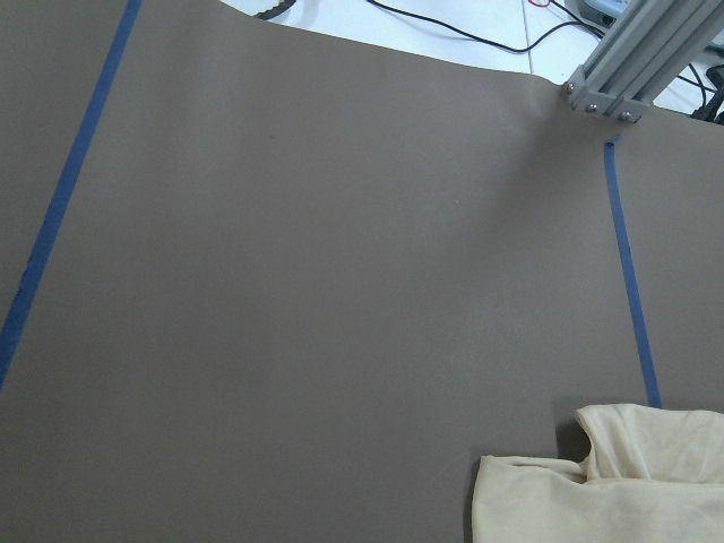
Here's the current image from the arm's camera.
(1) The surface at (72, 460) is how far from the camera?
Options: 0.266m | 0.539m
Solution: 0.266m
(2) Of the surface at (634, 167) and the surface at (286, 385), which lies nearer to the camera?
Options: the surface at (634, 167) | the surface at (286, 385)
Solution: the surface at (286, 385)
(3) What is the distance between the camera and the surface at (257, 367)?
Options: 0.306m | 0.155m | 0.079m
Solution: 0.306m
(4) does the surface at (35, 105) exceed 0.2m in distance from the camera
Options: Yes | No
Solution: Yes
